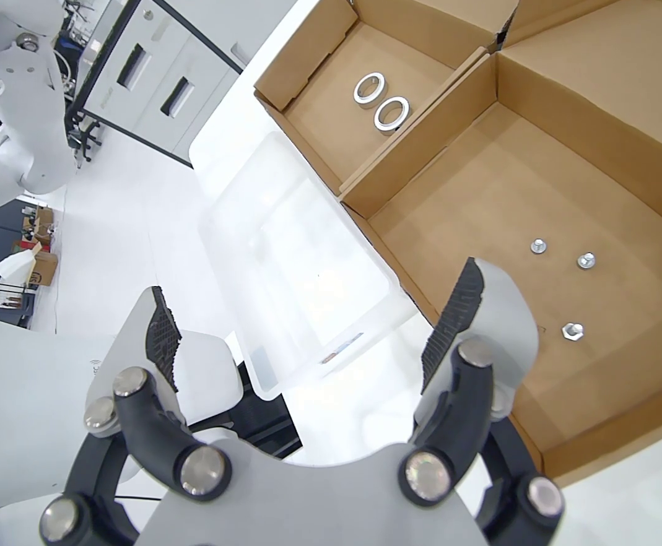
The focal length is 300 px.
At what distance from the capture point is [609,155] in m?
0.248

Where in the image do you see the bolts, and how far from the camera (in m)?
(584, 259), 0.260 m

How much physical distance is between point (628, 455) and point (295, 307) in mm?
364

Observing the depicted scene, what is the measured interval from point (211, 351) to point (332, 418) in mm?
269

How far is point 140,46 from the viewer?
726mm

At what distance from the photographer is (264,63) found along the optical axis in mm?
610

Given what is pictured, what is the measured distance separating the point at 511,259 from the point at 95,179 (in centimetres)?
471.8

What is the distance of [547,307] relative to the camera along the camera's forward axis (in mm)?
272

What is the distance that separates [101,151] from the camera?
3.731m

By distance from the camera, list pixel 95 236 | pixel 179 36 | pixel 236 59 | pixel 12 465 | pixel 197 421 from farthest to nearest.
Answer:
1. pixel 95 236
2. pixel 236 59
3. pixel 179 36
4. pixel 197 421
5. pixel 12 465

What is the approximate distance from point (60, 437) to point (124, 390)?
398 mm

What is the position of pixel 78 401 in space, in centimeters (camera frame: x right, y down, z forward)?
(-31.5, 16.0, 34.7)

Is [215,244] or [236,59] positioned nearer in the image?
[215,244]

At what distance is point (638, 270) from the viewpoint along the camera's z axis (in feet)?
0.789

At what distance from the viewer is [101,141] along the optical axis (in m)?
3.824

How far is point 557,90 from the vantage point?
251 mm

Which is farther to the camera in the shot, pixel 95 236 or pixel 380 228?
pixel 95 236

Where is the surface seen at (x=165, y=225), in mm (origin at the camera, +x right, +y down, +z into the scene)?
(-1301, -364, 2252)
